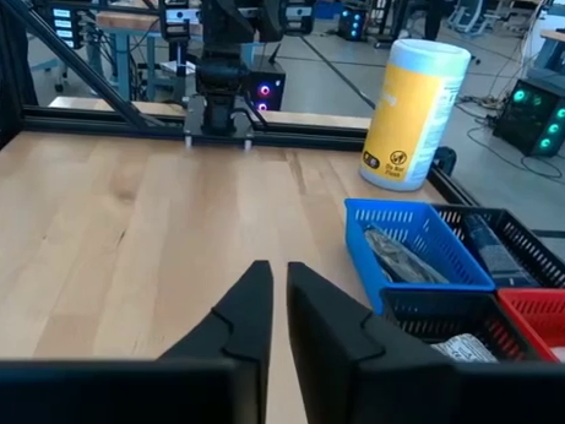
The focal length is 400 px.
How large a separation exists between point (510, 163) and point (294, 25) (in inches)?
121.44

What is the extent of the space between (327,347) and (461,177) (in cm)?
295.2

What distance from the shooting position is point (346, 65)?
4.458m

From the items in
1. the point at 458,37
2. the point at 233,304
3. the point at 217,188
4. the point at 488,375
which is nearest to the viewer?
the point at 488,375

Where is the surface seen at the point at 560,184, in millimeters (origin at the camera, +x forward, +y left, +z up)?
(2869, -1874, 187)

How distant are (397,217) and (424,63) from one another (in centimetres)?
21.5

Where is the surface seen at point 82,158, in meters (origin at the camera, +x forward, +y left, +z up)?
(0.604, 0.318, 0.085)

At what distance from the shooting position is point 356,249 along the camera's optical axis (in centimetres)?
47.0

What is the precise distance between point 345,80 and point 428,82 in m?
3.650

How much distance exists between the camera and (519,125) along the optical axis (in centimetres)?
332.5

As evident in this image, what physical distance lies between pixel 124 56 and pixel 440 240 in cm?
171.7

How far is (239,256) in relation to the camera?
1.528 feet

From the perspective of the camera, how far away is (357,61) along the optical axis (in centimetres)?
463.8

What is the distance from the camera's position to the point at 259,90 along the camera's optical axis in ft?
8.386

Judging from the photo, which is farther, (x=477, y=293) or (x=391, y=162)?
(x=391, y=162)

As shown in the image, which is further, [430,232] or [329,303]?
[430,232]

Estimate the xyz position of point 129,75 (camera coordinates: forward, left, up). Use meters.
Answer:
(1.797, 0.718, 0.641)

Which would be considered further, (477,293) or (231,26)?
(231,26)

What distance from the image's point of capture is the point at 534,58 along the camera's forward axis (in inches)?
142.54

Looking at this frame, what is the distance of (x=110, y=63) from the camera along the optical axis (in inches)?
76.88

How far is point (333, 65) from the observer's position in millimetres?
4439

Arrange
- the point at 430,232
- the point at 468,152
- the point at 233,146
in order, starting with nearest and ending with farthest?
the point at 430,232 < the point at 233,146 < the point at 468,152

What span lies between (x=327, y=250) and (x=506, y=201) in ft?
7.916
